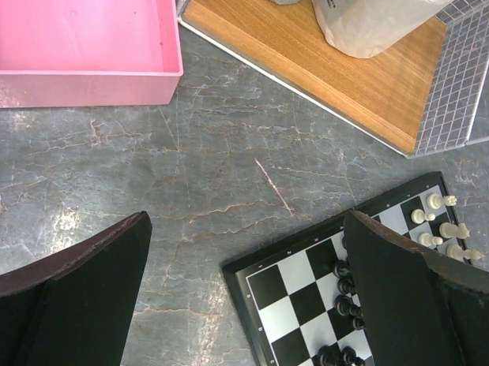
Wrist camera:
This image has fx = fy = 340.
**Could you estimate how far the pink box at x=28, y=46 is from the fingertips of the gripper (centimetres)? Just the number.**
25.3

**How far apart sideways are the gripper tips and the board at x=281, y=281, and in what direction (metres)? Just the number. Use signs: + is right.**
0.030

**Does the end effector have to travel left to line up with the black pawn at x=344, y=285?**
No

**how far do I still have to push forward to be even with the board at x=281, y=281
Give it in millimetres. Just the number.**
46

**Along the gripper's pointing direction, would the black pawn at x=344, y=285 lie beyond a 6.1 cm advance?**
No

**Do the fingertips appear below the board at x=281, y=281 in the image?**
No

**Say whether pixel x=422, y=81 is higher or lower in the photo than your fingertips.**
Higher

